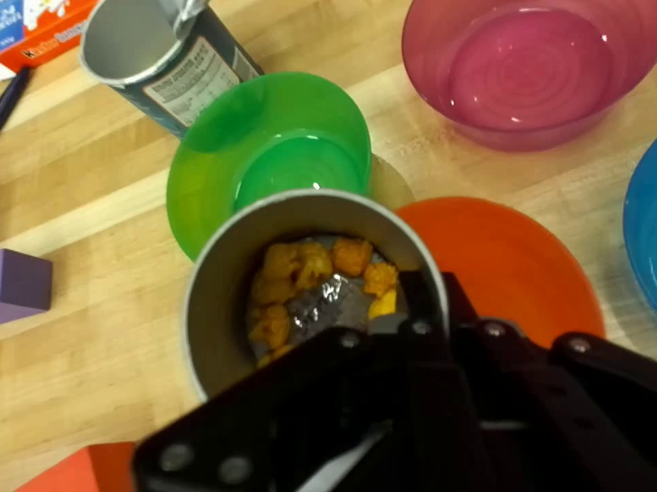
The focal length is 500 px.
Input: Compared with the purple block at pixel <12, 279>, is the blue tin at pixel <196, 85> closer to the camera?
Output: Yes.
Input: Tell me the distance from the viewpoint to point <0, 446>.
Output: Its depth is about 335 mm.
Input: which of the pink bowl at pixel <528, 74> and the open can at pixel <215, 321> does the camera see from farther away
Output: The pink bowl, it's more distant.
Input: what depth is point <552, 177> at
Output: Its depth is about 257 mm.
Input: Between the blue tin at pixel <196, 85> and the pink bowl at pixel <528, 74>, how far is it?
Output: Just about 185 mm.
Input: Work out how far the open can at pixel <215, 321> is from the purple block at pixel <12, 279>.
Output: It comes to 231 mm.
